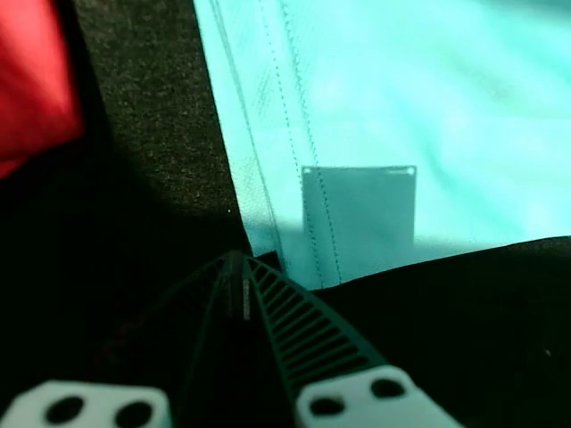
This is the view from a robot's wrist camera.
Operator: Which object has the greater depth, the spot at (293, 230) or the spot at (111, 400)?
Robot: spot at (293, 230)
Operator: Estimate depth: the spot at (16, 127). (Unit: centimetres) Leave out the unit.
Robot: 12.1
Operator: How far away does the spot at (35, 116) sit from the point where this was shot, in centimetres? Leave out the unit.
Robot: 12.1
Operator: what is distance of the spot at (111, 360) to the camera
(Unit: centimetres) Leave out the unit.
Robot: 8.3
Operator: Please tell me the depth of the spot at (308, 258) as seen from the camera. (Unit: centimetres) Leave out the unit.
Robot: 14.8
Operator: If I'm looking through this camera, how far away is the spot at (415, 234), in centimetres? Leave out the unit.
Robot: 14.7
